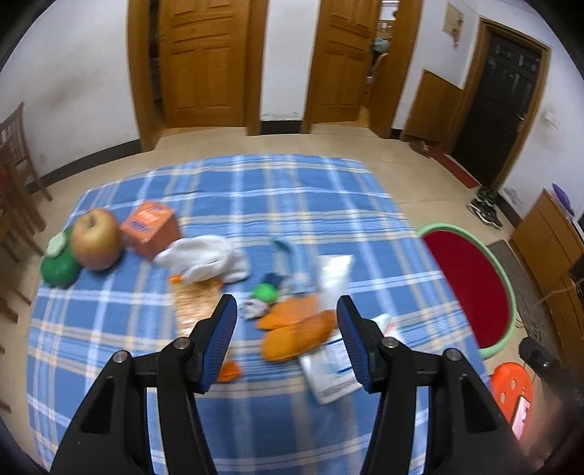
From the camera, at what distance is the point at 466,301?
0.35 m

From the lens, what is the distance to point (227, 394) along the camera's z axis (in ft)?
0.47

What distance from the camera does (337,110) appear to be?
6.605ft

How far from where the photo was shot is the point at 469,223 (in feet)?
4.14

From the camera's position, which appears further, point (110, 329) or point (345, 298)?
point (110, 329)

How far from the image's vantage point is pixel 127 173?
1.25m

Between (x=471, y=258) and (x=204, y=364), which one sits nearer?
(x=204, y=364)

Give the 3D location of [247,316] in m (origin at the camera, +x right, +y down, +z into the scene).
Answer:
(-0.036, 0.065, 0.184)

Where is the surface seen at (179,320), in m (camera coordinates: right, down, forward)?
(-0.090, 0.065, 0.161)

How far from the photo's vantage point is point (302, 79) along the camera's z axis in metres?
1.40

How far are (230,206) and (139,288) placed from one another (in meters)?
0.15

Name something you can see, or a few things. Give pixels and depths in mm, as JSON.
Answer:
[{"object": "little green ball", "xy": [265, 292], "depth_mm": 188}, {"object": "apple", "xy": [97, 243], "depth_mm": 167}, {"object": "flat paper packet", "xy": [336, 365], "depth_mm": 152}, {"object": "table", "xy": [256, 190], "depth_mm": 304}, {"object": "white wrapper", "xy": [334, 273], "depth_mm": 200}, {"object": "orange box", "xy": [150, 228], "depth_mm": 191}]

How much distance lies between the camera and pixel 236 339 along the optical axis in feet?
0.58

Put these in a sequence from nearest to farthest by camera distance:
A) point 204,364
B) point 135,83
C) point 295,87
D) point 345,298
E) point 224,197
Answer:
point 204,364, point 345,298, point 224,197, point 135,83, point 295,87

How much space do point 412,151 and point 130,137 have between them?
2.59 meters

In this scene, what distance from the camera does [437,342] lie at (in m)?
0.18

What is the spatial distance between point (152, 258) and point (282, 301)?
0.14 metres

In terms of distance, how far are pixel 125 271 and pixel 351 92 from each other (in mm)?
2501
